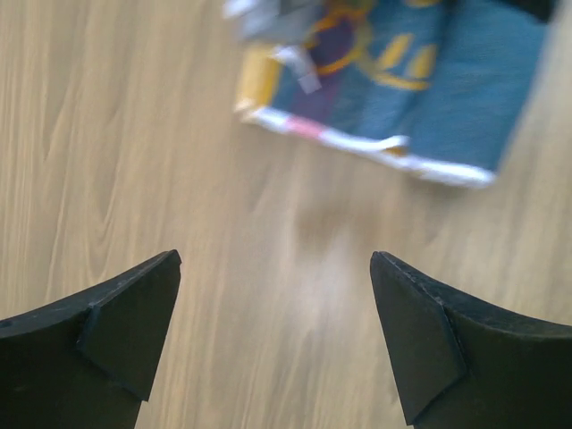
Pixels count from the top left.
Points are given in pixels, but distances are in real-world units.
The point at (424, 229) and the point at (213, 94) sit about 0.195 m from each other.
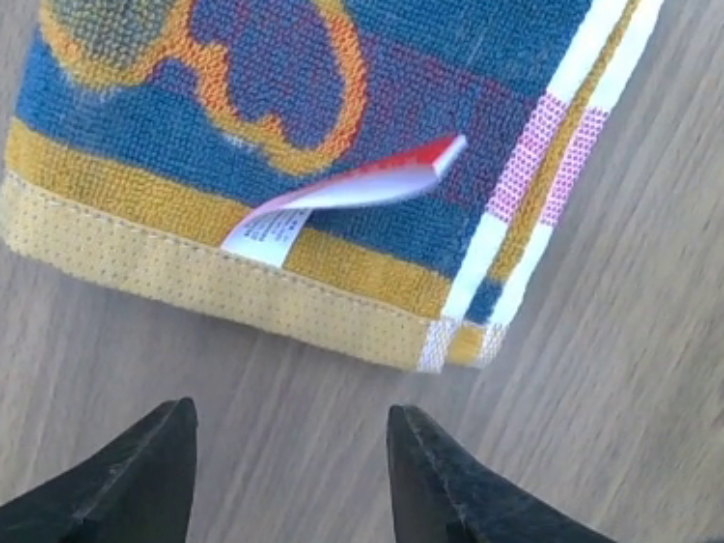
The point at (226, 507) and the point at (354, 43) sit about 0.128 m from each other.
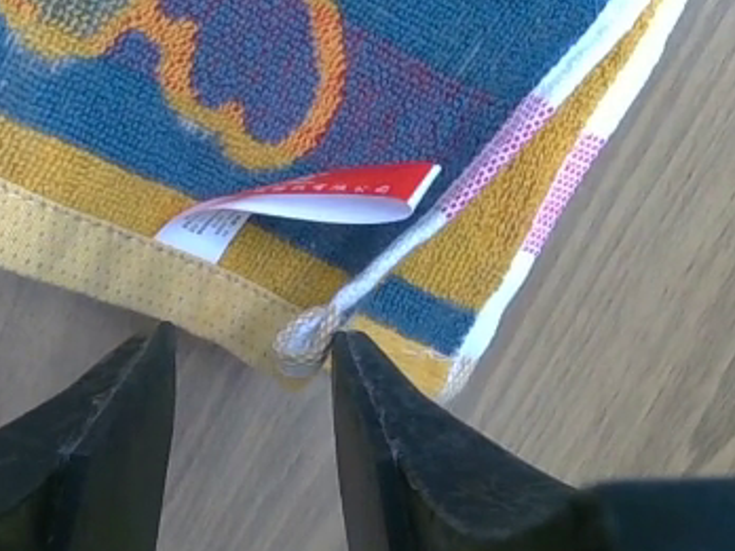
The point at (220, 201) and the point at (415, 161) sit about 0.043 m from each other.
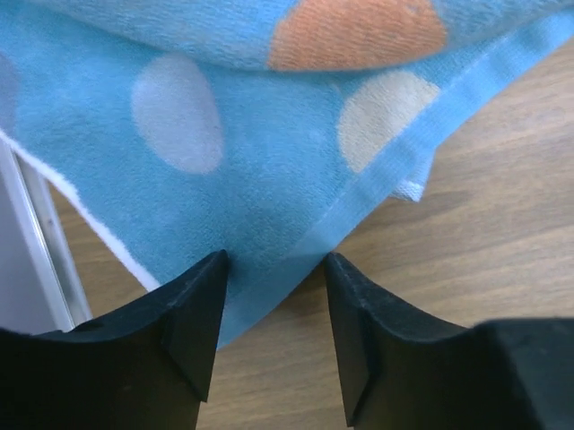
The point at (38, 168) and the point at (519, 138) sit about 0.196 m from each other.
